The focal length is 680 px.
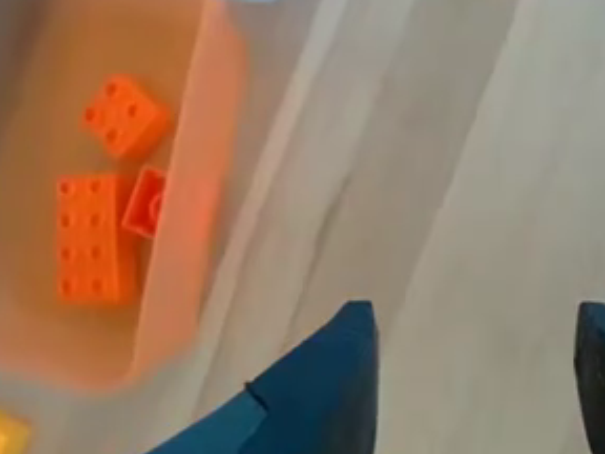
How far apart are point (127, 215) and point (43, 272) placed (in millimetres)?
68

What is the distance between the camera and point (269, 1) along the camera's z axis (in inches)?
13.98

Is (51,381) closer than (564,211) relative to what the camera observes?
No

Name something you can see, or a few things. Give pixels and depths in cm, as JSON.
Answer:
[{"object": "orange tub", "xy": [49, 154], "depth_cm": 39.2}]

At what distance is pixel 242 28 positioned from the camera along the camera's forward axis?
0.364 m

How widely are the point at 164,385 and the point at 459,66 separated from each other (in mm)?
222

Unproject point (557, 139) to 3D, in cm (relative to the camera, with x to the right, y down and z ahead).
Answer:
(12.2, -4.2, 31.2)

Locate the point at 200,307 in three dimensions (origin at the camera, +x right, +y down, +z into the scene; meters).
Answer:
(-0.051, 0.042, 0.364)

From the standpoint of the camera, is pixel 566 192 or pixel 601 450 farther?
pixel 566 192

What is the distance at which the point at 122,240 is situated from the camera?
1.180 feet

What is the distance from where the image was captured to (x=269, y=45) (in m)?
0.359

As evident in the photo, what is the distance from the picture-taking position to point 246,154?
0.360 meters

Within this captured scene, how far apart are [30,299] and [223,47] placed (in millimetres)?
175

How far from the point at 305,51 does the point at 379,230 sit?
0.328 ft

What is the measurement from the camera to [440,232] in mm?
327

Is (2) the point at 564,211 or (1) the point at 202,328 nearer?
(2) the point at 564,211

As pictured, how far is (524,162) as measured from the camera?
0.316m

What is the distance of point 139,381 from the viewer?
371mm
